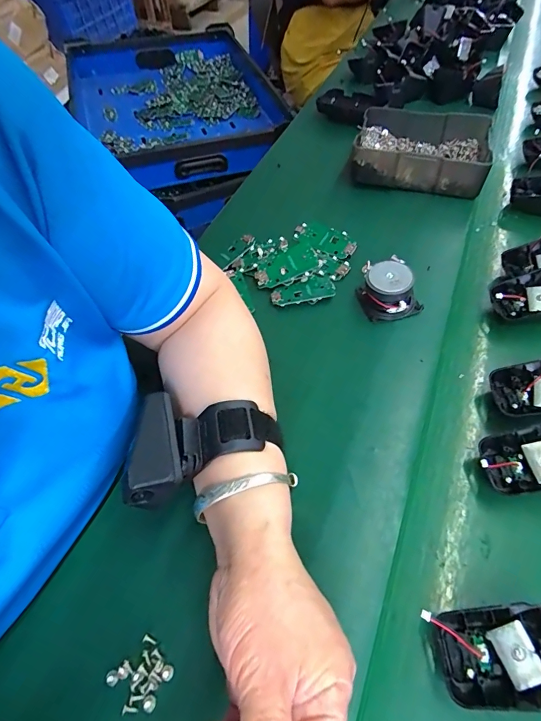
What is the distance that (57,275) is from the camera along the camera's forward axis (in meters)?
0.212

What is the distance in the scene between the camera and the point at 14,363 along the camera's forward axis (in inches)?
8.07

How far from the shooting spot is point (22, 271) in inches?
7.72

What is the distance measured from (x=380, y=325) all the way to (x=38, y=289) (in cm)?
27.4

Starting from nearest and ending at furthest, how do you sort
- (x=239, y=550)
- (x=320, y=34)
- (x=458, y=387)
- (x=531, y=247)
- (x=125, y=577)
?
(x=239, y=550), (x=125, y=577), (x=458, y=387), (x=531, y=247), (x=320, y=34)

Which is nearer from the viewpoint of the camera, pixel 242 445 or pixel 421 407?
pixel 242 445

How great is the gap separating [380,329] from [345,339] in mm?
35

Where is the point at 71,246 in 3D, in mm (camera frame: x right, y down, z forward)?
(-104, -61, 212)

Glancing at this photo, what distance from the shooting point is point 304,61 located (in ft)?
3.550

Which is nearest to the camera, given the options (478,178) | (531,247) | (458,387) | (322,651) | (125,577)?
(322,651)

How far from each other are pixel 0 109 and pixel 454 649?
36.1 centimetres

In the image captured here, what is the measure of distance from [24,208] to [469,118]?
0.521m

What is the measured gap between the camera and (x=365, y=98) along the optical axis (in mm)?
576

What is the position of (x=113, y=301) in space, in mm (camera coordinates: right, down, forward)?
(-97, -37, 248)

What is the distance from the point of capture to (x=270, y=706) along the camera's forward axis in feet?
0.541

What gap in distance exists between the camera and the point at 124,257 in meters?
0.242

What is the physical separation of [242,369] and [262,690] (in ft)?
0.568

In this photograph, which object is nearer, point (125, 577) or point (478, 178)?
point (125, 577)

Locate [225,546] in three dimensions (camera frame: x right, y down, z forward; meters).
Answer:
(-0.023, 0.102, 0.220)

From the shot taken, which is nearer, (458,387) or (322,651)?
(322,651)

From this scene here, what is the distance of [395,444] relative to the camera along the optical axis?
0.989 feet

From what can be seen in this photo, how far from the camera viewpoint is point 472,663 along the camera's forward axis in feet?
0.736

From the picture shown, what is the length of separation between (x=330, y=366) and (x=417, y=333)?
8.9cm
